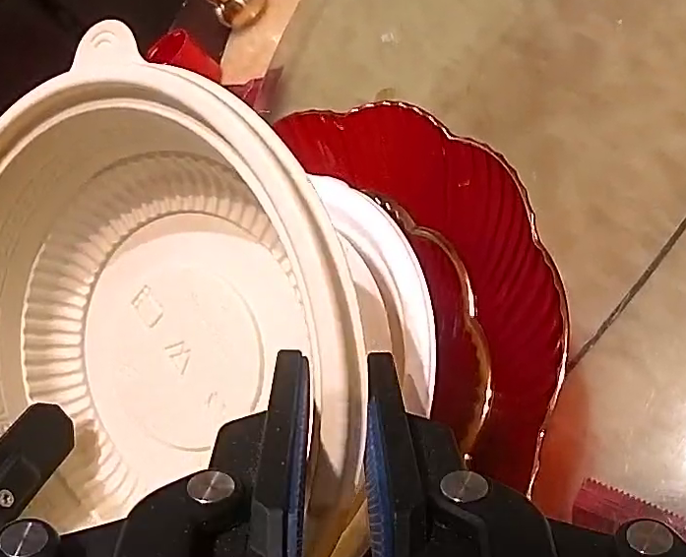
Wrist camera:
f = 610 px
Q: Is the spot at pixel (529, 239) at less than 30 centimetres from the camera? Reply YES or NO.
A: YES
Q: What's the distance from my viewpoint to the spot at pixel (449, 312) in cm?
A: 16.6 centimetres
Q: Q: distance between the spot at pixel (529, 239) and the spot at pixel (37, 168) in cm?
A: 13.7 centimetres
